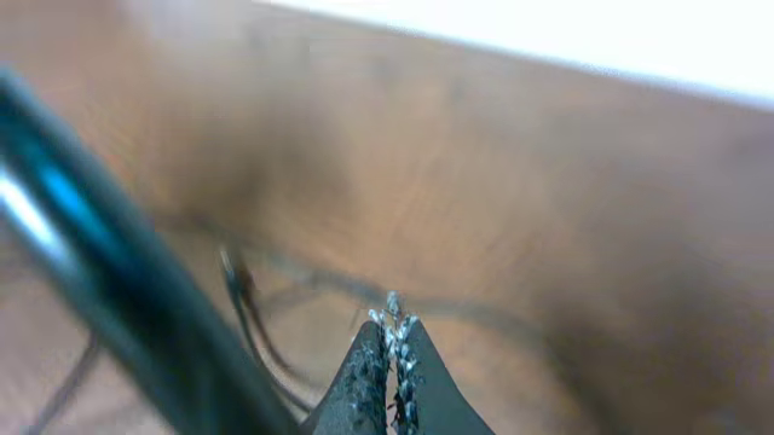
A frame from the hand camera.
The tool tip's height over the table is 166 mm.
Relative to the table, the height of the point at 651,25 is 23 mm.
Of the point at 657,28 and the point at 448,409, the point at 657,28 is lower.
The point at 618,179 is 0 mm above the table.
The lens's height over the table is 264 mm.
